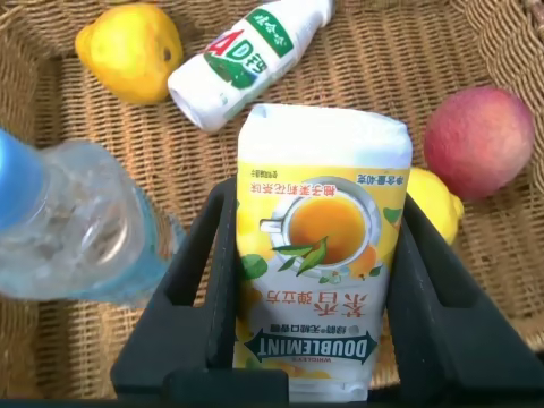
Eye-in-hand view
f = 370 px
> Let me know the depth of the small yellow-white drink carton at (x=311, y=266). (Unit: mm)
Roughly 105 mm
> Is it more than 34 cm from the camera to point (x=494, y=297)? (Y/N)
N
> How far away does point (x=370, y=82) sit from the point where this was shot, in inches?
Roughly 12.2 in
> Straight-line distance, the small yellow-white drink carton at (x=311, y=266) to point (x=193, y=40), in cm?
Roughly 28.7 cm
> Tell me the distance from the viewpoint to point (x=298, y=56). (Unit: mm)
Roughly 286 mm
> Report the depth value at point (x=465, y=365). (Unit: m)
Roughly 0.073 m
